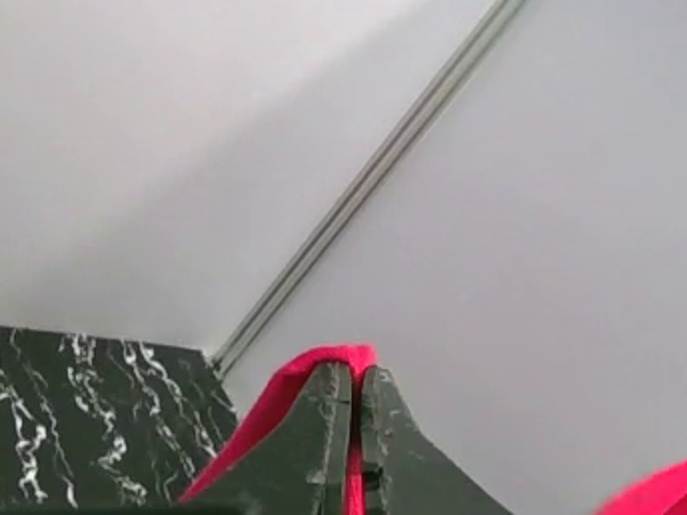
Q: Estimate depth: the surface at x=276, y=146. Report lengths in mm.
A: 1085
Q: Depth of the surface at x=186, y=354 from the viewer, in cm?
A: 127.0
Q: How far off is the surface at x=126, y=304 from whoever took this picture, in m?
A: 1.149
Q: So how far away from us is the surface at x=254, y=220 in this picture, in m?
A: 1.166
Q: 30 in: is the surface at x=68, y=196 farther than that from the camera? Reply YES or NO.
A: YES
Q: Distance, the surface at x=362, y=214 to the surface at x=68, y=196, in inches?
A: 18.0
